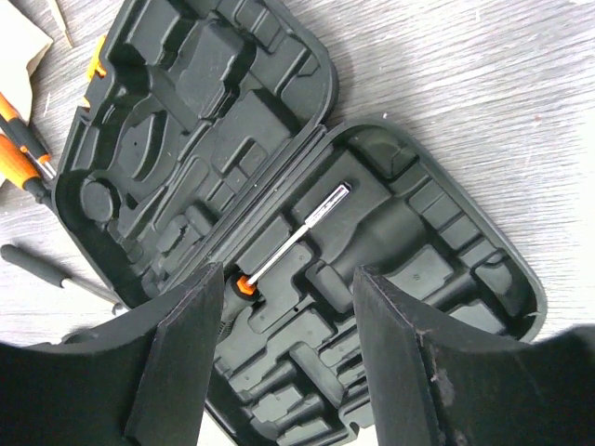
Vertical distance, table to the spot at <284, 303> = 2.4 cm.
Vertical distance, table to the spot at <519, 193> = 0.0 cm.
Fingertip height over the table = 9.4 cm.
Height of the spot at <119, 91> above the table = 2.8 cm.
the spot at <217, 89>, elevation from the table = 2.7 cm.
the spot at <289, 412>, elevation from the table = 2.1 cm.
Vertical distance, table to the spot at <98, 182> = 1.6 cm.
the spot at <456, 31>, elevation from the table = 0.0 cm.
